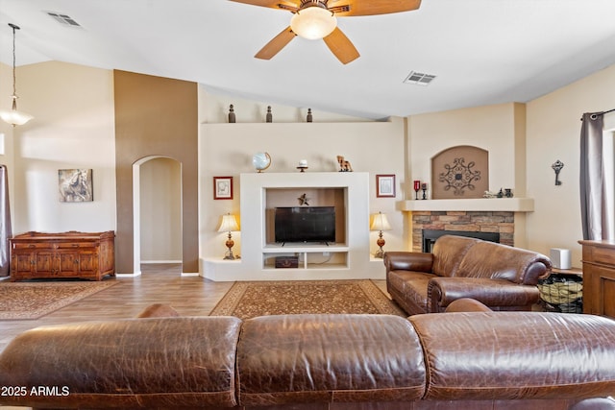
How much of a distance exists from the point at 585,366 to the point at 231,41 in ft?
13.4

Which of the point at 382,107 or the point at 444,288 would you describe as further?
the point at 382,107

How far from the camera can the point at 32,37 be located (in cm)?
463

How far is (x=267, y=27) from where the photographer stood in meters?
3.26

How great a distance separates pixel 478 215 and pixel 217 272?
171 inches

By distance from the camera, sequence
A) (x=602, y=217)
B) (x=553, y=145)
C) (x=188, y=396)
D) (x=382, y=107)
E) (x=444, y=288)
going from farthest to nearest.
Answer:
(x=382, y=107) > (x=553, y=145) > (x=602, y=217) > (x=444, y=288) > (x=188, y=396)

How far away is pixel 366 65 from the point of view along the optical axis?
3.72 m

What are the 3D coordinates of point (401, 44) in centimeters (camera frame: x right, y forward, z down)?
(101, 320, -173)

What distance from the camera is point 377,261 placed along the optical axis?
16.5 ft

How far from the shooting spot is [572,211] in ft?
12.4

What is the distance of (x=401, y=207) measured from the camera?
5.38m

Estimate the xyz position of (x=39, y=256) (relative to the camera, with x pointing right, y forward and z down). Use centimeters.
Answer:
(-451, 500, 87)

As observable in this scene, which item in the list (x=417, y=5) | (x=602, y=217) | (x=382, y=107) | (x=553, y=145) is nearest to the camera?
(x=417, y=5)

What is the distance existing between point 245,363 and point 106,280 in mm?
5470

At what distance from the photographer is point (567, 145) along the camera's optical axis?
3.82 m

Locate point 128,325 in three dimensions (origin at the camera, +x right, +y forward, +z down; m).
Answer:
(-0.53, 0.88, 0.36)

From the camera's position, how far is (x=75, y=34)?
4.21 m

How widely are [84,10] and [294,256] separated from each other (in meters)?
4.38

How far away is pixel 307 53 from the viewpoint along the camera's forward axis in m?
3.60

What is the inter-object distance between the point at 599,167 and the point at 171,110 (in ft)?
20.2

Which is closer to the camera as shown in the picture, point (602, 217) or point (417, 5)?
point (417, 5)

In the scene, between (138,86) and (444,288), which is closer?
(444,288)

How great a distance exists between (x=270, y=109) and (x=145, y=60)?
2.12 meters
